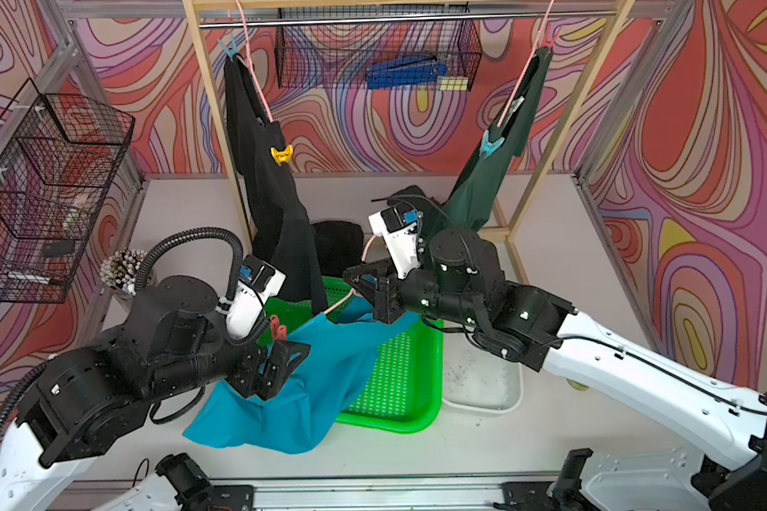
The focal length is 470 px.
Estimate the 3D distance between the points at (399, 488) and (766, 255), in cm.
69.2
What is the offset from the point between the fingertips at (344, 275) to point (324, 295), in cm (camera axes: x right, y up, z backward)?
-3.2, -3.9, -6.6
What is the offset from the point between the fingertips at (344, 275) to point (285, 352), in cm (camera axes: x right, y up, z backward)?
-6.6, -6.4, 16.9
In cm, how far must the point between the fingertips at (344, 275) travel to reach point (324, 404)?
23.7
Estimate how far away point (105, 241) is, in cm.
112.4
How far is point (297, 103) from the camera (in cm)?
111.0
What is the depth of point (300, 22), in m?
0.641
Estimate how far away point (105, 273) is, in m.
0.822
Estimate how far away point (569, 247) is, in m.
1.092
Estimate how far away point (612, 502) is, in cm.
60.6
